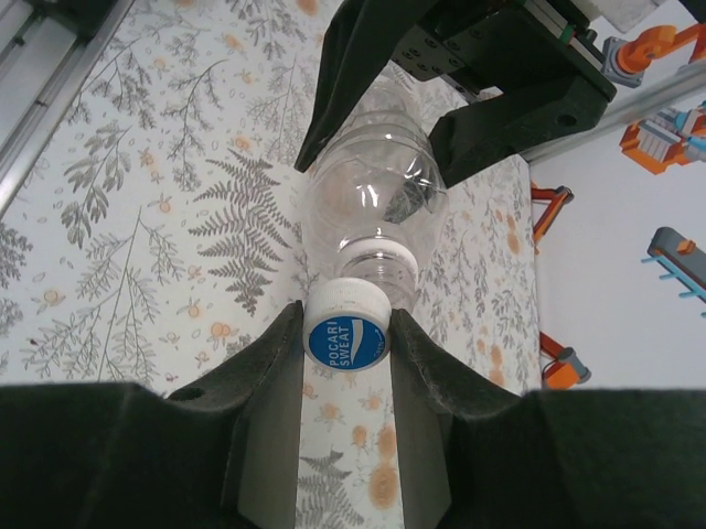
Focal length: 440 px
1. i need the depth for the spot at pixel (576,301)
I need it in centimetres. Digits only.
75.3
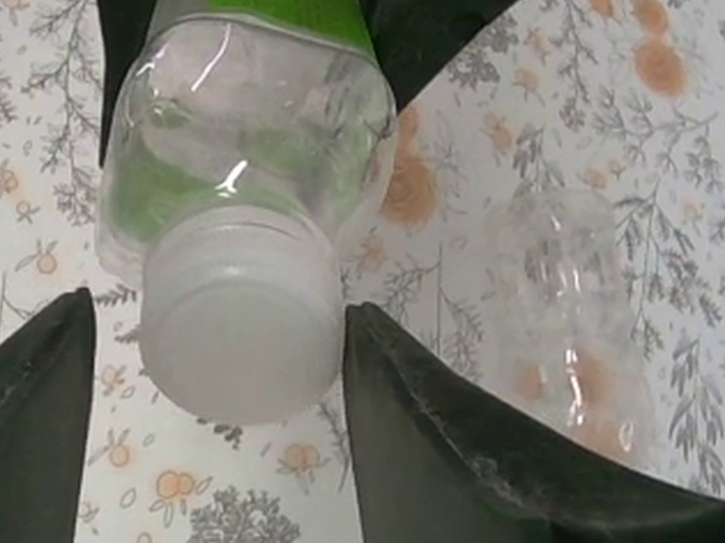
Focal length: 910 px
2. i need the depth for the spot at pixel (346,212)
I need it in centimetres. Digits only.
18.2
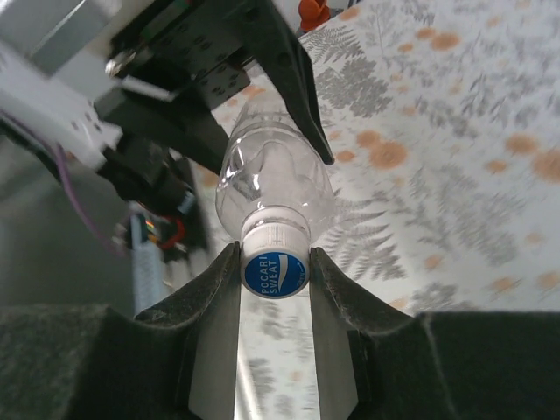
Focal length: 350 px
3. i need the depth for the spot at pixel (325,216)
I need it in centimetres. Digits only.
18.4
